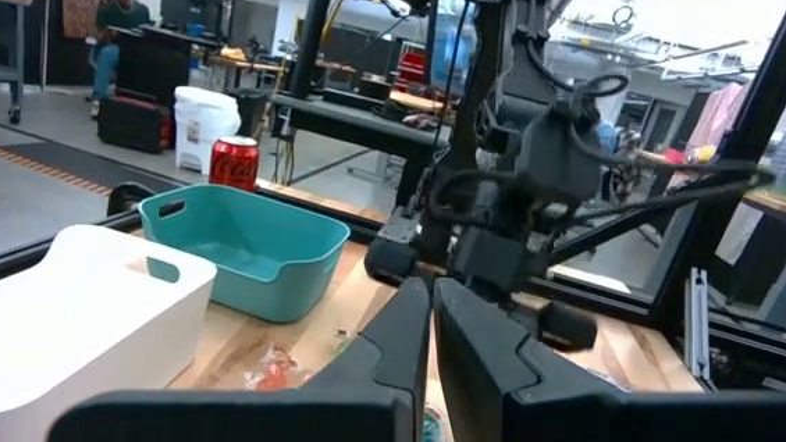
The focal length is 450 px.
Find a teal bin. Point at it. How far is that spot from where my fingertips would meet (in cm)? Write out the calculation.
Where the fingertips would meet: at (432, 296), depth ≈ 11.0 cm
Teal bin: at (270, 243), depth ≈ 56.5 cm
Ahead = object depth - fingertip depth = 56.5 - 11.0 = 45.5 cm
Right of the fingertips ≈ -16.1 cm
Down from the fingertips ≈ 1.3 cm
Distance = √(ahead² + right² + down²) = √(45.5² + (-16.1)² + 1.3²) = 48.3 cm
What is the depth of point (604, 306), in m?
0.666
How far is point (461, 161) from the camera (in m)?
0.615
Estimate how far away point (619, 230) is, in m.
0.631
